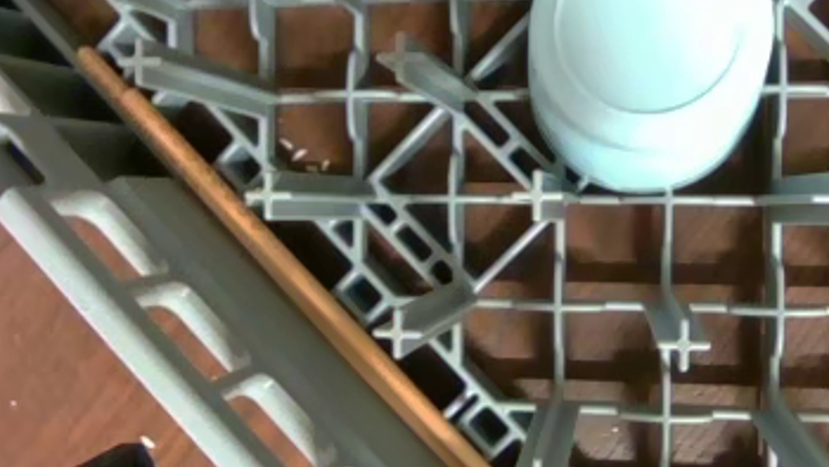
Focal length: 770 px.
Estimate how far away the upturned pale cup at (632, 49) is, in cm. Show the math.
Physical size ~ 5.6 cm
Edge pixels: (529, 49), (770, 49)
Apparent size = 770 - 529 = 241 px
Depth = focal length * physical size / apparent size = 770 * 5.6 / 241 = 17.9 cm
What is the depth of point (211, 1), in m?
0.29
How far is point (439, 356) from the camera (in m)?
0.29
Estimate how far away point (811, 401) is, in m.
0.28
